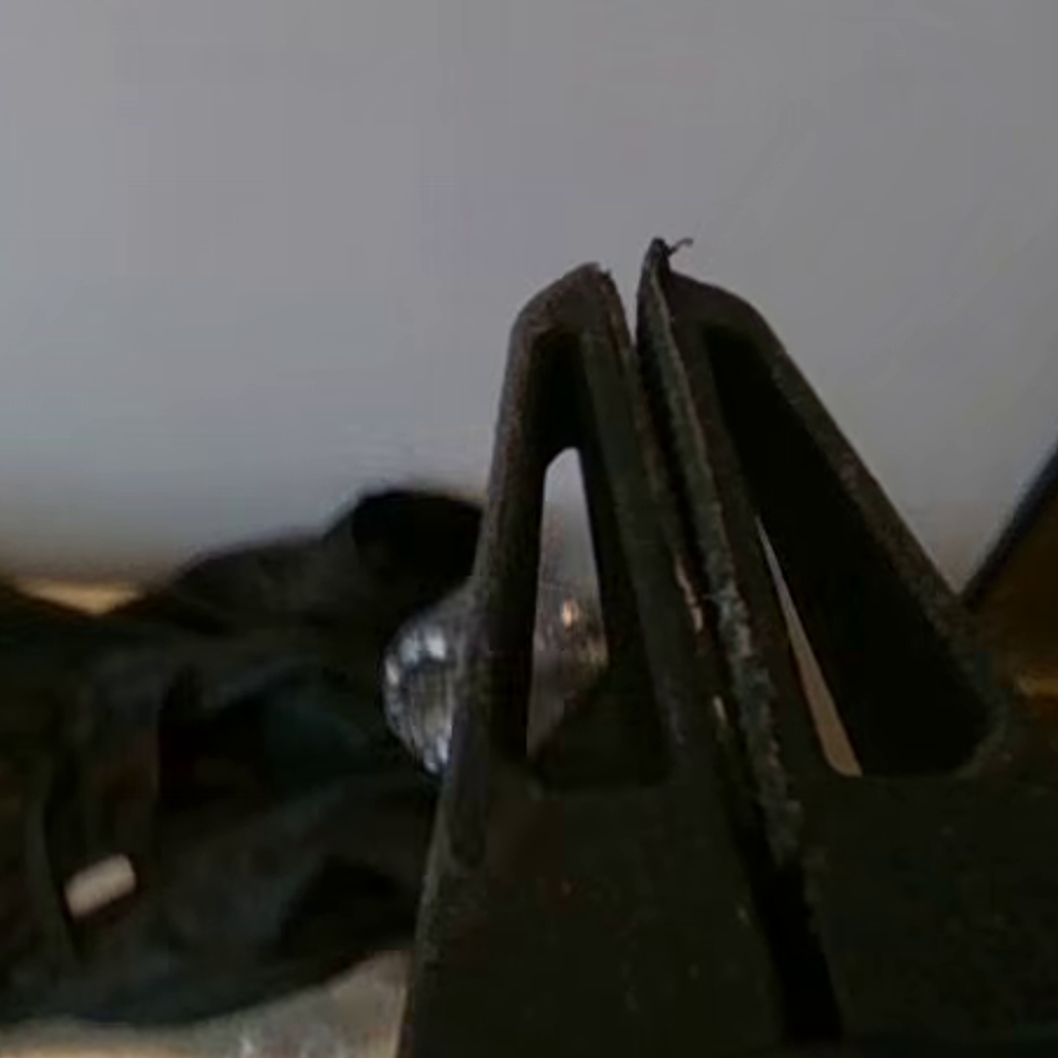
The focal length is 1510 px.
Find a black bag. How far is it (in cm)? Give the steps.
Pixel: (97, 829)
Edge pixels: (113, 611), (149, 1024)
Size in the image = √((149 - 113)² + (1024 - 611)²) = 415 px
Physical size ≈ 21.8 cm
Distance from the camera = focal length · physical size / size in the image = 1510 · 21.8 / 415 = 79.3 cm
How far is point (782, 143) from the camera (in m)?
0.621
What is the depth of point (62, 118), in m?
0.611
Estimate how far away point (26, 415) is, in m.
0.772
